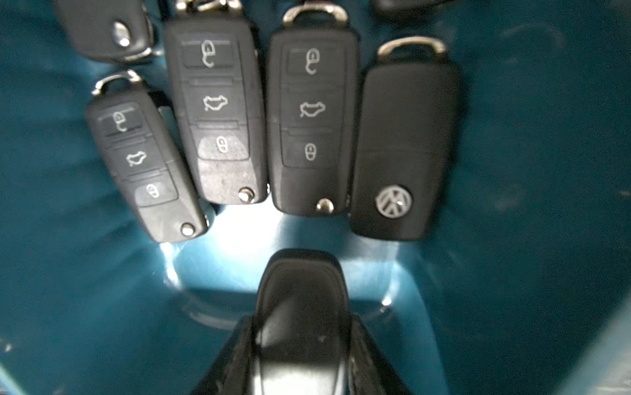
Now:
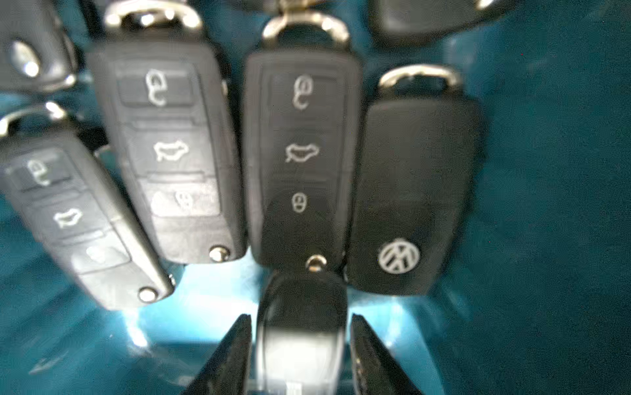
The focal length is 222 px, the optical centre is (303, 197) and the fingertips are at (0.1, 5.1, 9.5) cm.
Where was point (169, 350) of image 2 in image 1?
[196, 294]
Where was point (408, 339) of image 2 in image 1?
[406, 294]
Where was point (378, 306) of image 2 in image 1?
[380, 263]
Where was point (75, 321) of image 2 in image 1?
[130, 253]
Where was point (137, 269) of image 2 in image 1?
[182, 206]
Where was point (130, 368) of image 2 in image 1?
[165, 303]
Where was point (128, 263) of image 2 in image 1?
[176, 200]
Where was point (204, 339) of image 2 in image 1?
[226, 286]
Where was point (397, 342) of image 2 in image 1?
[397, 298]
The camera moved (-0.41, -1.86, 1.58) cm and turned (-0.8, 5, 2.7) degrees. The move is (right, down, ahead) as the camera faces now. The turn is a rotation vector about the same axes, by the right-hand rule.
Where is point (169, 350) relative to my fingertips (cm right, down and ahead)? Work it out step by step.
Same point in image 1: (196, 294)
Lens distortion: small
With the camera's turn undone = (196, 294) rotated by (0.8, -5, -2.7) degrees = (177, 300)
Parallax in y = 300 - 350 = -50 px
Pixels from centre = 300 - 197 = 103 px
Depth = (focal length * move down - pixels from centre * move ahead) / parallax = (222 * (-1.86) - 103 * 1.58) / (-50) = (-412.92 - 162.74) / (-50) = -575.66 / (-50) = 11.5 cm
Right of the camera: about -7.0 cm
Down from the camera: about 7.4 cm
Offset = (right, down, depth) - fingertips = (-7.0, 7.4, 11.5) - (0.1, 5.1, 9.5) = (-7.1, 2.3, 2.0) cm
Between the fingers? no
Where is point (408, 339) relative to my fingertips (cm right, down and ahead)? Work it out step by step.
Same point in image 1: (406, 294)
Lens distortion: small
With the camera's turn undone = (406, 294) rotated by (0.8, -5, -2.7) degrees = (387, 283)
Parallax in y = 283 - 339 = -56 px
Pixels from centre = 283 - 197 = 86 px
Depth = (focal length * move down - pixels from centre * move ahead) / parallax = (222 * (-1.86) - 86 * 1.58) / (-56) = (-412.92 - 135.88) / (-56) = -548.8 / (-56) = 9.8 cm
Right of the camera: about 4.7 cm
Down from the camera: about 5.9 cm
Offset = (right, down, depth) - fingertips = (4.7, 5.9, 9.8) - (0.1, 5.1, 9.5) = (4.6, 0.8, 0.3) cm
Between the fingers? maybe
